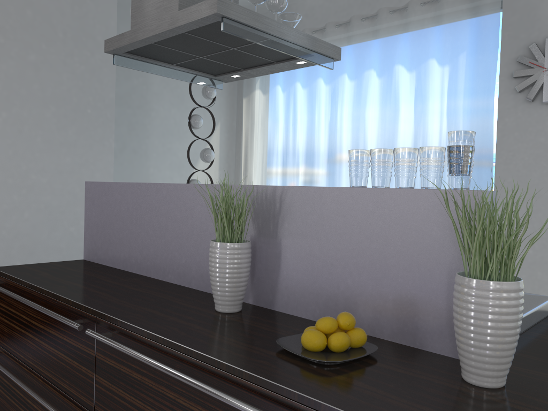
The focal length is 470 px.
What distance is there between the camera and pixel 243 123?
605 cm

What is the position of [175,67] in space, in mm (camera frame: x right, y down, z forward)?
(-611, -861, 2954)

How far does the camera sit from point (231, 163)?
6.26 metres

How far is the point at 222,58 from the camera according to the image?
9.02ft

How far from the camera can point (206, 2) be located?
2.06 m

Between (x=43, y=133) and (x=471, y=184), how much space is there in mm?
3539

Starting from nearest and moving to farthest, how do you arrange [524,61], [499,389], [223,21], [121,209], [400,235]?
[499,389] < [400,235] < [223,21] < [121,209] < [524,61]

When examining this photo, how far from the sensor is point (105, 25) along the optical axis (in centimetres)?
401

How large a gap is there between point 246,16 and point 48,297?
147 centimetres

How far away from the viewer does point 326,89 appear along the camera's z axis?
16.9 ft

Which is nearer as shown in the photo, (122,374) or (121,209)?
(122,374)

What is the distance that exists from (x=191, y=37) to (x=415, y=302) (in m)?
1.74

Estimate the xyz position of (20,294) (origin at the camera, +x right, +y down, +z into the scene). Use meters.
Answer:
(-1.13, 0.40, 2.11)

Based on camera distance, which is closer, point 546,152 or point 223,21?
point 223,21

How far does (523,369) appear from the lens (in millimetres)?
1190

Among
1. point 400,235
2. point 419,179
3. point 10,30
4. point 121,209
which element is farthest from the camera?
point 419,179

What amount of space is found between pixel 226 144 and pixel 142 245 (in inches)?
158

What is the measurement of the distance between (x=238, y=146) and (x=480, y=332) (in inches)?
210

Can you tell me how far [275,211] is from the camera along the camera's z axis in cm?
170

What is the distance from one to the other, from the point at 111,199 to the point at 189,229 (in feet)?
2.25

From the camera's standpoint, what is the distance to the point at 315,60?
254 centimetres

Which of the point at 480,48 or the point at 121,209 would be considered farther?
the point at 480,48

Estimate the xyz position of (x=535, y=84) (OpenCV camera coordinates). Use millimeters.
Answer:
(2023, -936, 3664)
